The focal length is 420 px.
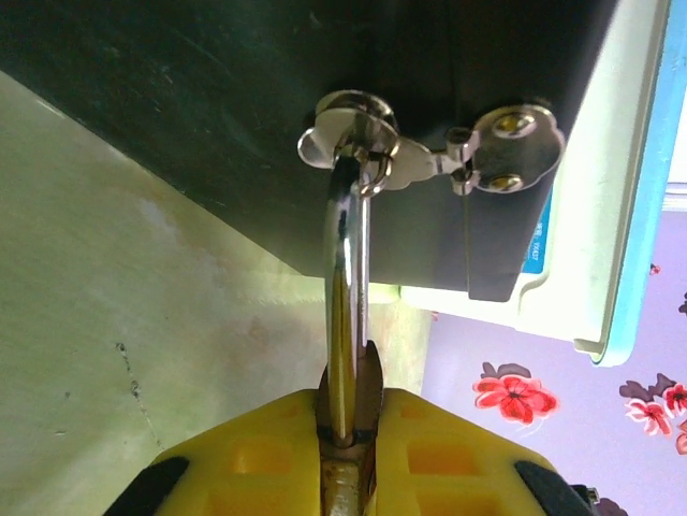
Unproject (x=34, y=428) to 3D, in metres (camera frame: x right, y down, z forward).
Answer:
(-0.057, 0.031, 0.077)

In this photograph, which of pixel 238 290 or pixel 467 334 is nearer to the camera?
pixel 238 290

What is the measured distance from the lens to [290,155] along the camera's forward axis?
0.247ft

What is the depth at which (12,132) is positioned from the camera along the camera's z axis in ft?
0.226

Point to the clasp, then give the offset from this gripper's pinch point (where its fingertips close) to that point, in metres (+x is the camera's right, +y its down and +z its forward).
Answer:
(429, 161), offset (0.012, -0.045, -0.030)

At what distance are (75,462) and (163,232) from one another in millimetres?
52

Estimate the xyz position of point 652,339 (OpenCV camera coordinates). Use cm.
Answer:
(46.8, 12.3, 63.3)

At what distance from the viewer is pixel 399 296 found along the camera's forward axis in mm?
392

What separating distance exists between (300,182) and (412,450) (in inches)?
2.13

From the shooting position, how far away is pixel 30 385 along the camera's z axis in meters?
0.075

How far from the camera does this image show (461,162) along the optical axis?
0.209ft

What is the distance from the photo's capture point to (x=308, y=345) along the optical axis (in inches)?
7.74

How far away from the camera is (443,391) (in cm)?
67.0

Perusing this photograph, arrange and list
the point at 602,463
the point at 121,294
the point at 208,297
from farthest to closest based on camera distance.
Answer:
the point at 602,463 → the point at 208,297 → the point at 121,294

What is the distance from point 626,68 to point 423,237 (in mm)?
255

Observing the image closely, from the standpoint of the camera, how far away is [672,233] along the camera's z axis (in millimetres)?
691

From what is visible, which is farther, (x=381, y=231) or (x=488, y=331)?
(x=488, y=331)

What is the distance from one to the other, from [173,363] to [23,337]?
4.1cm
